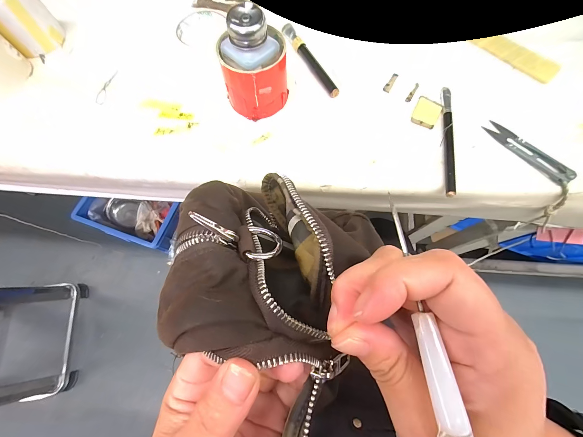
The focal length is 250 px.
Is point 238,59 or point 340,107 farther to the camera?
point 340,107

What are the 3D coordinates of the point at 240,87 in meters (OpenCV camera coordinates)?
(-0.061, -0.156, 0.297)

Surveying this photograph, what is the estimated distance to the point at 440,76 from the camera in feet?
1.093

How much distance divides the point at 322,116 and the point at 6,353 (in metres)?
1.521

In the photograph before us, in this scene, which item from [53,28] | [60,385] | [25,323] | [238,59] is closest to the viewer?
[238,59]

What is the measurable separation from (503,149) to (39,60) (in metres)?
0.659

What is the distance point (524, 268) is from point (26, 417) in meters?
2.298

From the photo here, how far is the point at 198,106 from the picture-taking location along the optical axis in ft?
1.137

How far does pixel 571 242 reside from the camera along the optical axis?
1.255 ft

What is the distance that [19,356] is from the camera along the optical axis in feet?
3.398

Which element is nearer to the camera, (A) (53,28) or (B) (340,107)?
(B) (340,107)

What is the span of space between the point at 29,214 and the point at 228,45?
1198 millimetres

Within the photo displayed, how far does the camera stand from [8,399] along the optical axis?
0.742 metres

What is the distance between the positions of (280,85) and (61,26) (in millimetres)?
396

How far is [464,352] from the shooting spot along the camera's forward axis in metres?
0.093

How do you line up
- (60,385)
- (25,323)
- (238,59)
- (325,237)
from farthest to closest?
(25,323) > (60,385) > (238,59) > (325,237)

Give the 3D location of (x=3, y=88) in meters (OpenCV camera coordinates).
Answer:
(-0.415, -0.187, 0.360)

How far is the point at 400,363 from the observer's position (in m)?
0.103

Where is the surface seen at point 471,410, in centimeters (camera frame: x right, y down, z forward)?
(6.7, 7.2, 9.3)

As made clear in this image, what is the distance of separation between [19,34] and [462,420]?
63.2 centimetres

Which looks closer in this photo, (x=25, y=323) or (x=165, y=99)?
(x=165, y=99)

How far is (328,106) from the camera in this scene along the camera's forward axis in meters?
0.340

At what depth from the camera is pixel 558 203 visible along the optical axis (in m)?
0.282
